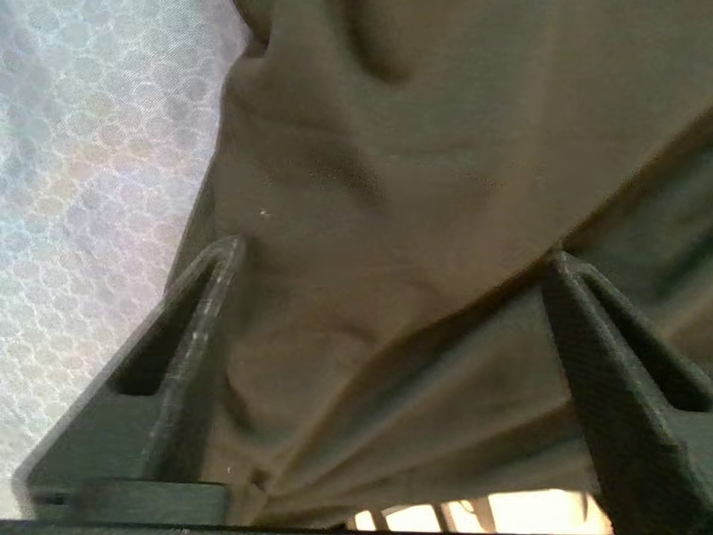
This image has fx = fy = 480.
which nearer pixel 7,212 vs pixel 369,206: Pixel 369,206.
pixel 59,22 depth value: 12.6 centimetres.
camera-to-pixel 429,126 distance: 9.8 centimetres.
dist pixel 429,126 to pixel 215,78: 7.3 centimetres.
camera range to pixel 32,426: 16.8 centimetres.
